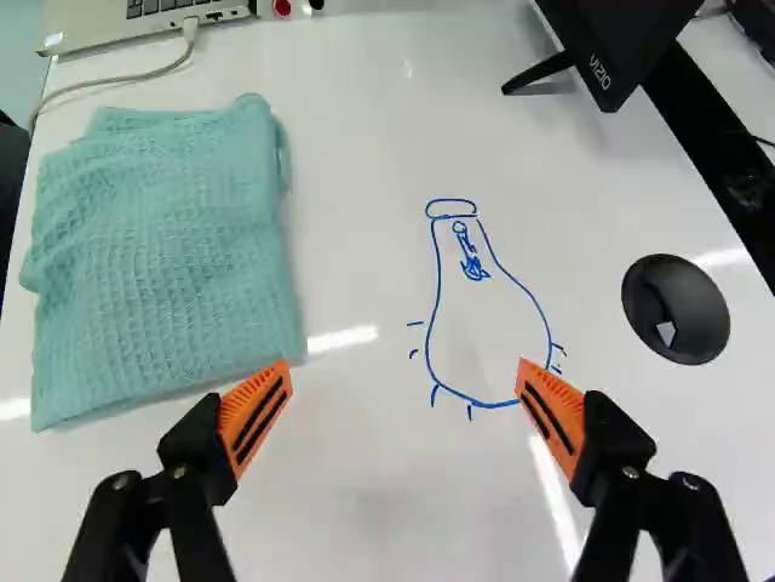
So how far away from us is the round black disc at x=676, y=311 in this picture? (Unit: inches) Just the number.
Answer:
8.8
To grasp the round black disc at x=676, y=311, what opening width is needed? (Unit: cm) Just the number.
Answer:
9.0
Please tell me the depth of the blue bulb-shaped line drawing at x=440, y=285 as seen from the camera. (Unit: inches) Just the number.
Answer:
8.8
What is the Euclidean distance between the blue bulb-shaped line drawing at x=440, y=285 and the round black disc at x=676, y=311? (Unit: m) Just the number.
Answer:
0.185
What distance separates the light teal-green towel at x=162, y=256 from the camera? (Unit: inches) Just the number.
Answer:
7.6
